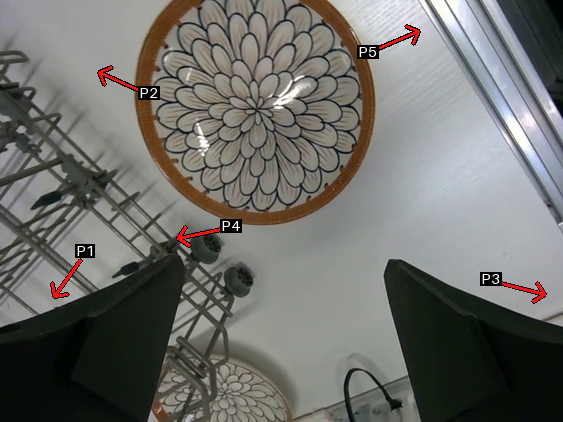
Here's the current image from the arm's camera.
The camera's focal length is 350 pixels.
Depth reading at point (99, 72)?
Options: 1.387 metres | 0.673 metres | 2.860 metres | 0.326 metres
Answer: 0.326 metres
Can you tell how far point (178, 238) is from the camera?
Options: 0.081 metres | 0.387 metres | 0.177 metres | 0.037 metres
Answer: 0.387 metres
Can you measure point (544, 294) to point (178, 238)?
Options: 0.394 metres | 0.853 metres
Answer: 0.394 metres
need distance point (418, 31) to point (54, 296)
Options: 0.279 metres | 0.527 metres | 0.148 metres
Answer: 0.527 metres
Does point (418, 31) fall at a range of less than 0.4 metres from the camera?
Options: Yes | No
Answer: Yes
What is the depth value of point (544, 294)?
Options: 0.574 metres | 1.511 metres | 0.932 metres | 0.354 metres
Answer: 0.354 metres
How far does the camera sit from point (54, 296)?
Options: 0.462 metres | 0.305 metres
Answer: 0.462 metres
